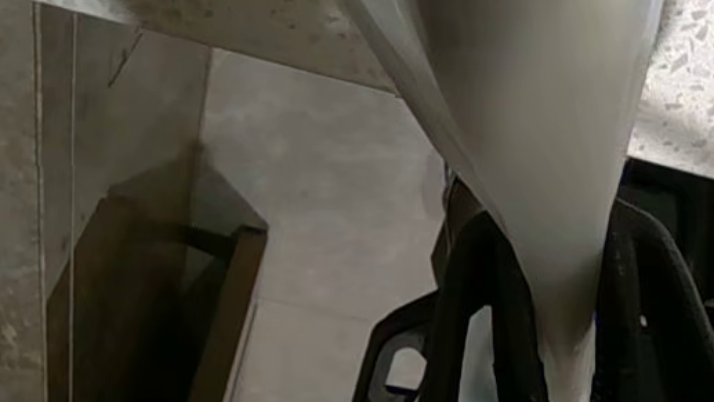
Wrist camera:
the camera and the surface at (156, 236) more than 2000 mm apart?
no
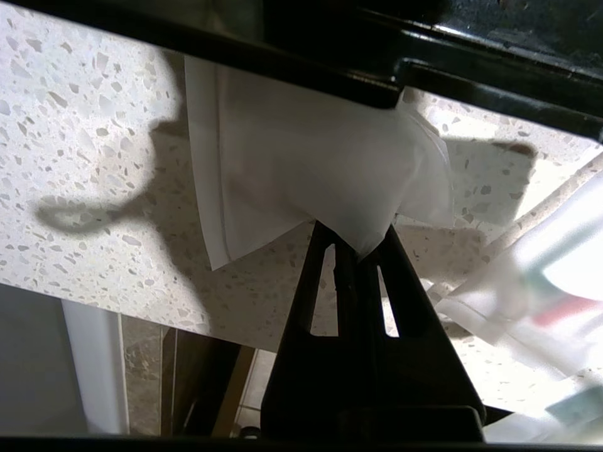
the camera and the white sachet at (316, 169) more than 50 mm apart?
yes
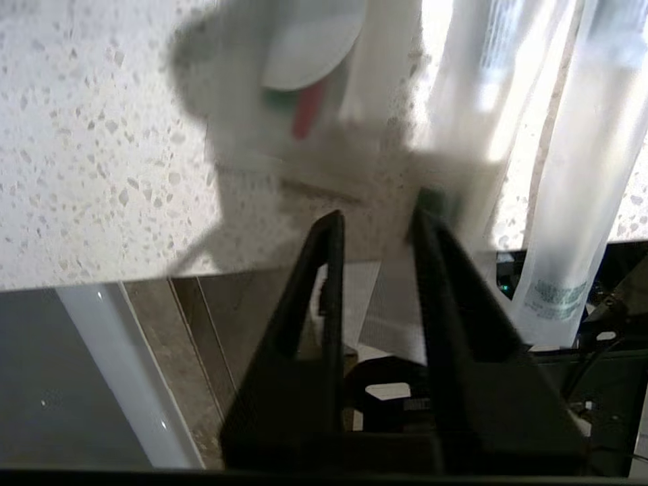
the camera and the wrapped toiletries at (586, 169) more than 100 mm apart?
yes
